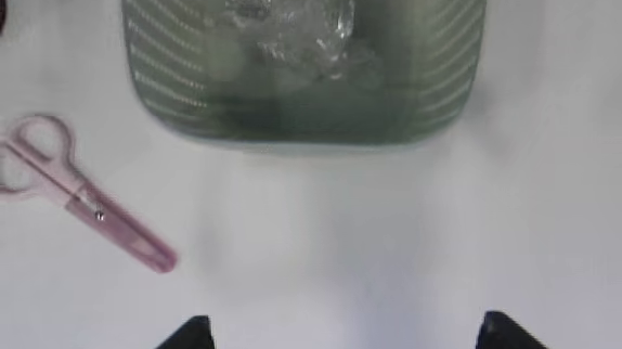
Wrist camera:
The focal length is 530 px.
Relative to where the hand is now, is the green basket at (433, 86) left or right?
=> right
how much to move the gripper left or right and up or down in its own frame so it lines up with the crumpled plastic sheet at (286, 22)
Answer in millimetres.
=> 29 millimetres to the left and 48 millimetres up
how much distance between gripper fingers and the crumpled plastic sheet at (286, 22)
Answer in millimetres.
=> about 238 millimetres
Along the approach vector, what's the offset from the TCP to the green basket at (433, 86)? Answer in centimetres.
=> about 18.4 centimetres
